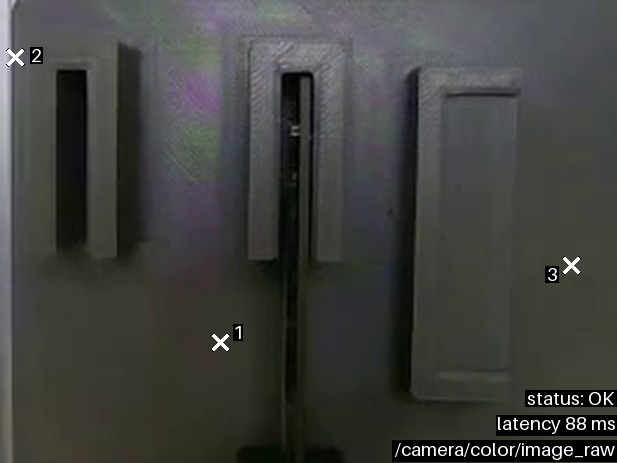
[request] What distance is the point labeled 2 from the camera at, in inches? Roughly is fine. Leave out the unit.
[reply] 6
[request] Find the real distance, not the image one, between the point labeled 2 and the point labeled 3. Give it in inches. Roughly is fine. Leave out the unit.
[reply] 4
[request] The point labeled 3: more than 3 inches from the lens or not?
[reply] Yes
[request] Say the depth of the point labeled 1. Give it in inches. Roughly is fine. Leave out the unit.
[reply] 7
